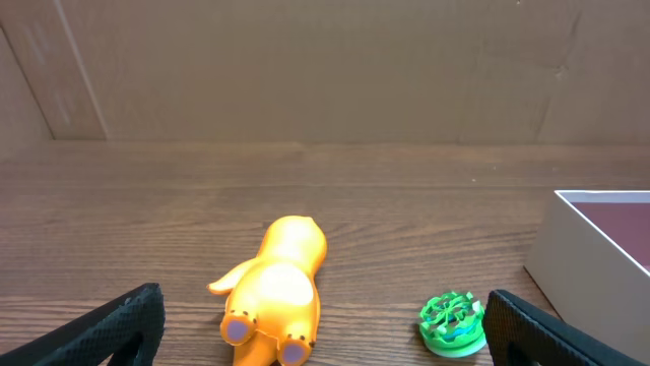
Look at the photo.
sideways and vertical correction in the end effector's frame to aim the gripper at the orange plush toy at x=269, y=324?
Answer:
left by 3.6 centimetres, then down by 10.0 centimetres
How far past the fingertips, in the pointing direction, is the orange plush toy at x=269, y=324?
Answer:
about 7.8 centimetres
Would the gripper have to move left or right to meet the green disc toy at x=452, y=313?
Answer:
right
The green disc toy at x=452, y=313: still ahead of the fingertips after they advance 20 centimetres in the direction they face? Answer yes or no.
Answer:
no
